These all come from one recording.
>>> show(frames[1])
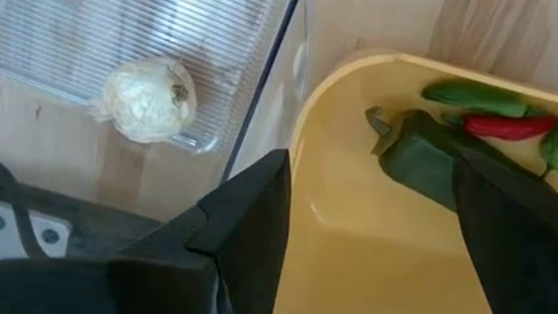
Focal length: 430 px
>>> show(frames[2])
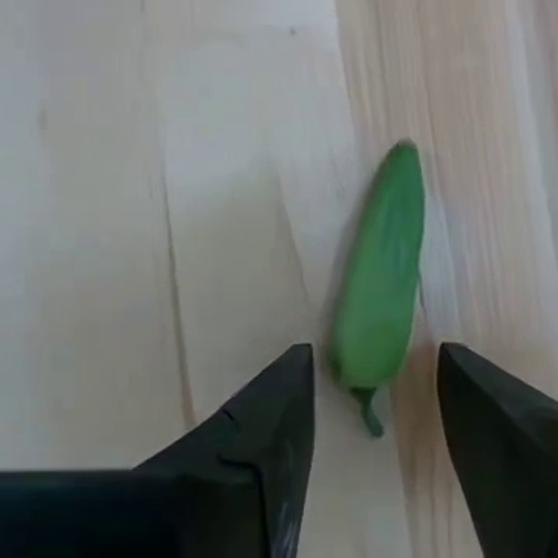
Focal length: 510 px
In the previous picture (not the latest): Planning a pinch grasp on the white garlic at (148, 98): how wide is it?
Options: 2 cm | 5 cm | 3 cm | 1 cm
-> 5 cm
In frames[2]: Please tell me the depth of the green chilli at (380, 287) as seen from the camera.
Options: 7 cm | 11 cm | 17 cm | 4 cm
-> 11 cm
